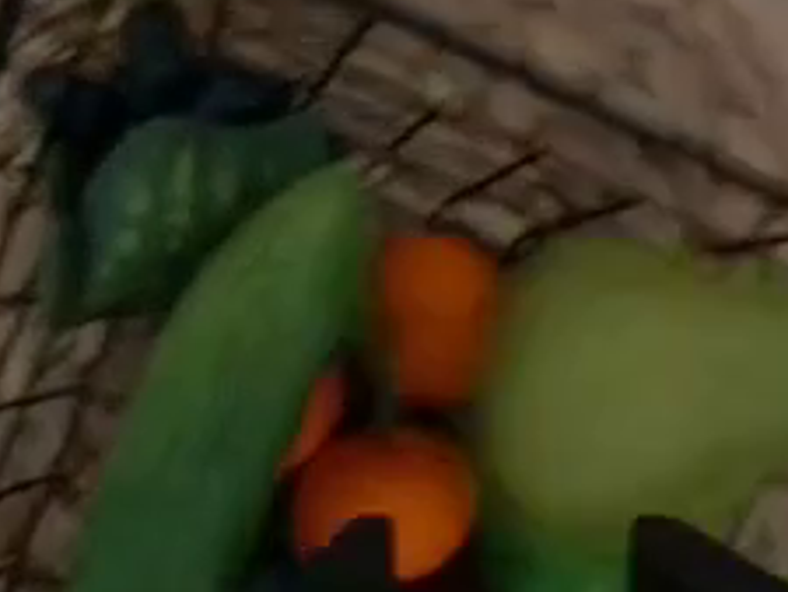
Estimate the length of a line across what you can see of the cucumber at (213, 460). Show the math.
Physical size ≈ 3.2 cm
Endpoints: (124, 420), (271, 487)
Size in pixels = √((271 − 124)² + (487 − 420)²) = 162 px
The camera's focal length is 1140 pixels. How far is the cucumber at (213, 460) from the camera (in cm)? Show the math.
Distance from the camera = focal length × physical size / size in pixels = 1140 × 3.2 / 162 = 22.5 cm
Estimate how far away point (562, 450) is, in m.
0.257
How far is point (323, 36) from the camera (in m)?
0.330
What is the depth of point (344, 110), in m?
0.334
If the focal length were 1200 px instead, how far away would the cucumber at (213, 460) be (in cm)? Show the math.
Distance from the camera = focal length × physical size / size in pixels = 1200 × 3.2 / 162 = 23.7 cm
